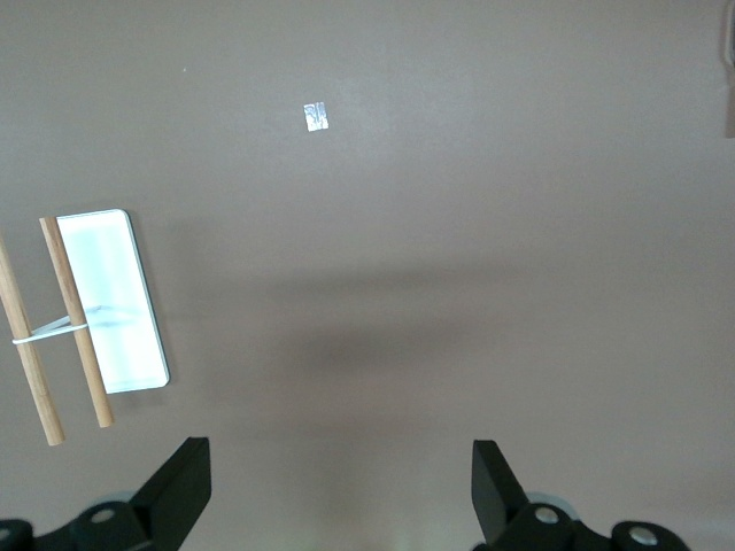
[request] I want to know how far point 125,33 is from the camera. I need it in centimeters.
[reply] 51.0
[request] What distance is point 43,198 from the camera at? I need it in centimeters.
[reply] 55.1
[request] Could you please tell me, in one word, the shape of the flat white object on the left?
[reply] Rectangular
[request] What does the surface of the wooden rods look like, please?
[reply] Light brown wood grain
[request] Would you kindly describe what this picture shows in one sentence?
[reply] Two black gripper fingers reach in over a plain grey-brown surface, with a pair of wooden rods joined by a white band beside a flat, pale panel on the left and a small shiny silver piece near the top.
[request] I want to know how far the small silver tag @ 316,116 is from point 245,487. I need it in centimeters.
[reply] 52.3
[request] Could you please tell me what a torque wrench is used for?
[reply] Tightening bolts to a set torque
